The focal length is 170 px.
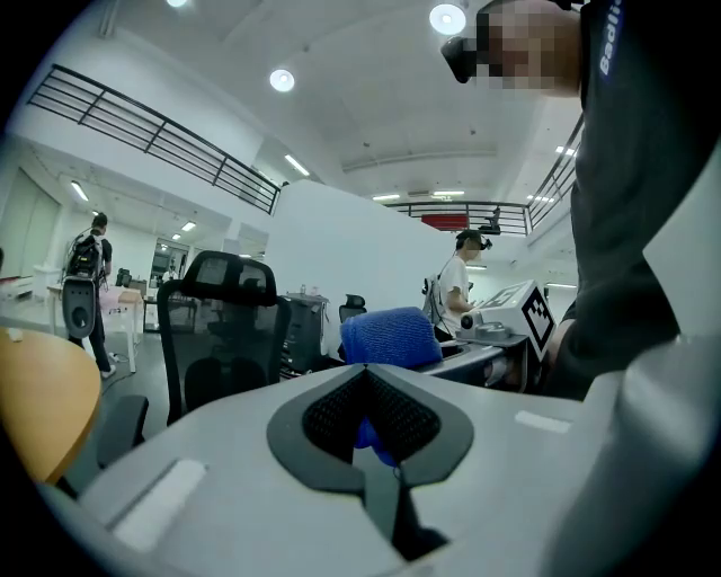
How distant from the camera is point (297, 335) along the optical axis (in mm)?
1960

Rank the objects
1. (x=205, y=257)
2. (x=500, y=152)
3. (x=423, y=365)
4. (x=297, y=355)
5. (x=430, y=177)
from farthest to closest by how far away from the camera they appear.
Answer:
(x=430, y=177)
(x=500, y=152)
(x=297, y=355)
(x=205, y=257)
(x=423, y=365)

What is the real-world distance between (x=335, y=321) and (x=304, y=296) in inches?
23.58

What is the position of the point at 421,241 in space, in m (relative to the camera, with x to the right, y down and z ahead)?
(0.803, -0.554, 2.218)

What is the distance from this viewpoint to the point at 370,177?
6.039 metres

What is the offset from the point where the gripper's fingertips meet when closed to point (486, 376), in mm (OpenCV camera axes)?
(100, 30, 8)

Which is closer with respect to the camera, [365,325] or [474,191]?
[365,325]

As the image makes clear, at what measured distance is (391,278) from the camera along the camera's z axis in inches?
89.70

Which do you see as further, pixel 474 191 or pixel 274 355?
pixel 474 191

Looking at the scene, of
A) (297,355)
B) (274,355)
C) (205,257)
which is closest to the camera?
(205,257)

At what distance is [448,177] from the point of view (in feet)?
16.881

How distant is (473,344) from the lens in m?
0.160

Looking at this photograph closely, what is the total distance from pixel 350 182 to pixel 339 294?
5867 millimetres

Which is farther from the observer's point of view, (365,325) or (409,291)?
(409,291)

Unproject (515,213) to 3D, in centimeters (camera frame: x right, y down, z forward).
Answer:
(354.2, -160.0, 300.8)

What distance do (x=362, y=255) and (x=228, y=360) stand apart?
2163 mm

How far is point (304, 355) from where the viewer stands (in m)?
1.927

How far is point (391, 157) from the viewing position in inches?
195.27

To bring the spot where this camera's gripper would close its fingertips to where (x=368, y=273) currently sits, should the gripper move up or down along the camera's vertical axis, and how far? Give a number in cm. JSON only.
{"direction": "up", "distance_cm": 18.2}

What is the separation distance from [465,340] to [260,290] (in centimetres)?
68.2

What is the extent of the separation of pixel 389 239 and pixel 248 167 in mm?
3728

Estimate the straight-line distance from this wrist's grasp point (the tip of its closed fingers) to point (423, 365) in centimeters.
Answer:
4.9

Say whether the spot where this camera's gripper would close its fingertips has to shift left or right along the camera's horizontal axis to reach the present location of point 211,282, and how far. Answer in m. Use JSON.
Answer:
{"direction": "left", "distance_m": 0.551}

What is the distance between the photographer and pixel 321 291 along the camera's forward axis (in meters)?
2.615

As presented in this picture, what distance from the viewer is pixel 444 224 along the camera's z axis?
144.25 inches

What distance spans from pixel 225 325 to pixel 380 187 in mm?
7350

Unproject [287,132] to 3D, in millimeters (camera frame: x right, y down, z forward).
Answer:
(-2058, -4118, 3537)
